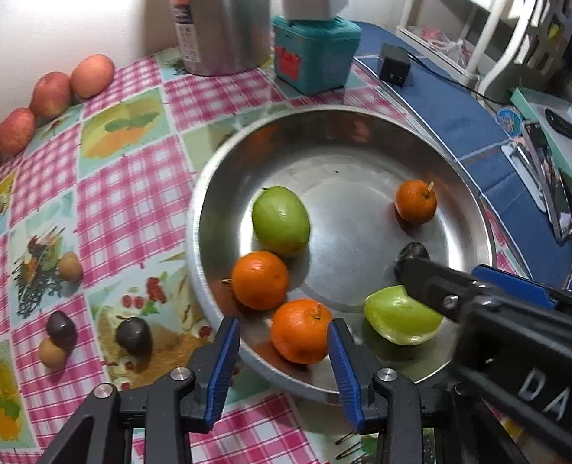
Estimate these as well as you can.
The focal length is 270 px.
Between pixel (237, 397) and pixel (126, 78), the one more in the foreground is pixel (237, 397).
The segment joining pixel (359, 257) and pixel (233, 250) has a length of 9.1 centimetres.
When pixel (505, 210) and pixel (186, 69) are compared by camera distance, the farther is pixel (186, 69).
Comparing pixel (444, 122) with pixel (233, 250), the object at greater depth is pixel (444, 122).
